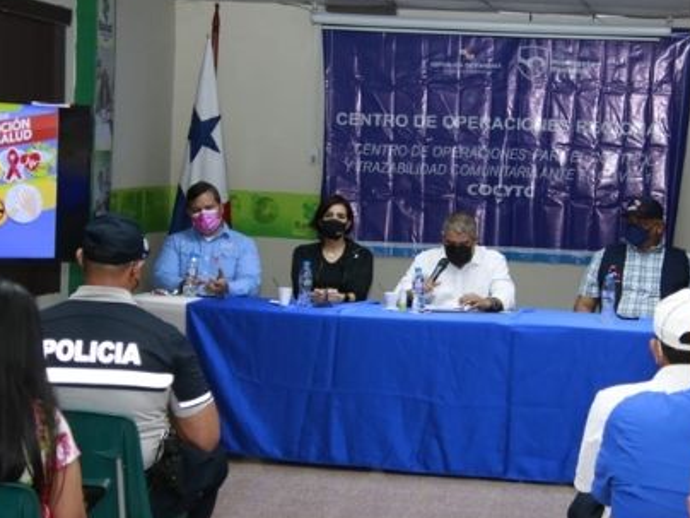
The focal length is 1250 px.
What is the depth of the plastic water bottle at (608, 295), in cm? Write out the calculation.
Endpoints: (611, 268), (608, 316)
Physical size ≈ 23.3 cm
Size in pixels = √((611 − 608)² + (316 − 268)²) = 48 px
Depth = focal length × physical size ÷ size in pixels = 1250 × 23.3 ÷ 48 = 606.8 cm
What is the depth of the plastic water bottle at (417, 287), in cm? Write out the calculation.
Endpoints: (419, 267), (417, 312)
Physical size ≈ 21.4 cm
Size in pixels = √((419 − 417)² + (312 − 267)²) = 45 px
Depth = focal length × physical size ÷ size in pixels = 1250 × 21.4 ÷ 45 = 594.4 cm
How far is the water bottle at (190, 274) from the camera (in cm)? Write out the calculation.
Endpoints: (191, 256), (190, 296)
Physical size ≈ 20.1 cm
Size in pixels = √((191 − 190)² + (296 − 256)²) = 40 px
Depth = focal length × physical size ÷ size in pixels = 1250 × 20.1 ÷ 40 = 628.1 cm
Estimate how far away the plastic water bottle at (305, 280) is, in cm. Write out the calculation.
Endpoints: (307, 259), (303, 306)
Physical size ≈ 22.8 cm
Size in pixels = √((307 − 303)² + (306 − 259)²) = 47 px
Depth = focal length × physical size ÷ size in pixels = 1250 × 22.8 ÷ 47 = 606.4 cm
